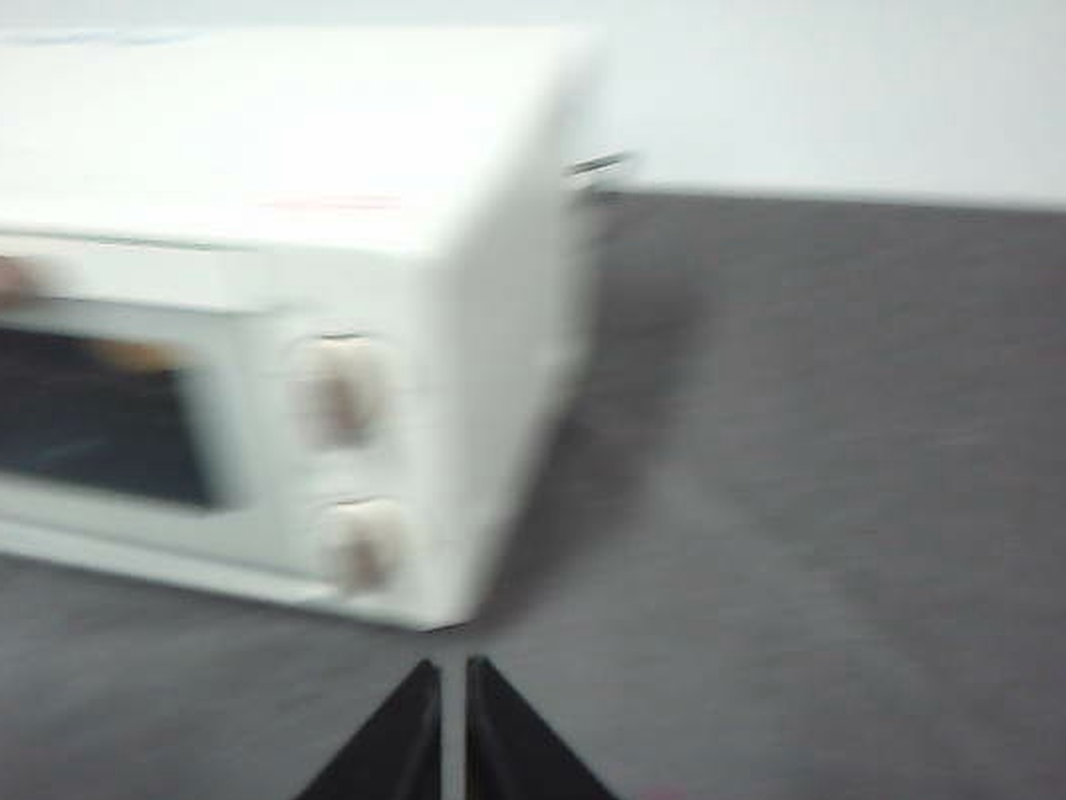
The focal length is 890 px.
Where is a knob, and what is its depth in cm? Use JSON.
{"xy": [364, 531], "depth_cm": 33.9}
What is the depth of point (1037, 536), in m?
0.426
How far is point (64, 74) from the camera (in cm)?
42.8
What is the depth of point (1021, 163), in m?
0.642
